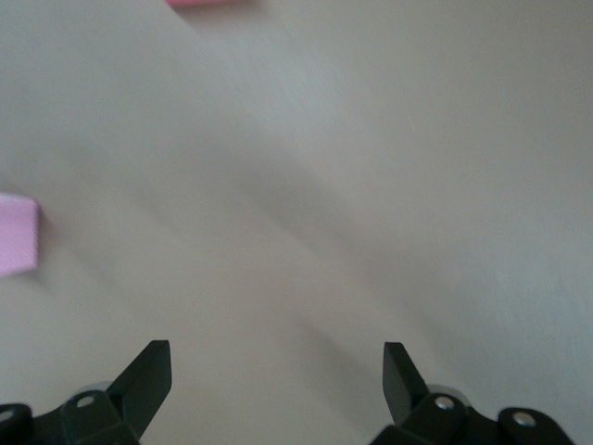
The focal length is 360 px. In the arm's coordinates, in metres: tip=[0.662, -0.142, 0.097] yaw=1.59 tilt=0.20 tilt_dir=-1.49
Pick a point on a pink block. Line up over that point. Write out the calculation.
Pink block: pixel (19, 210)
Where the gripper would land: (313, 297)
Error right in the image ≈ -0.246 m
Error up in the image ≈ 0.065 m
Image right, in the arm's axes = (cos(yaw), sin(yaw)) = (cos(1.59), sin(1.59)) = (-0.019, 1.000)
Image up, in the arm's axes = (-sin(yaw), cos(yaw)) = (-1.000, -0.019)
Move = error right × image right + error up × image up = -0.246 × (-0.019, 1.000) + 0.065 × (-1.000, -0.019) = (-0.060, -0.247) m
New position = tip + move = (0.662, -0.142) + (-0.060, -0.247) = (0.602, -0.389) m
Distance to move = √((-0.060)² + (-0.247)²) = 0.254 m
Lined up before the move (within 0.02 m)? 0.254 ≥ 0.02, so no
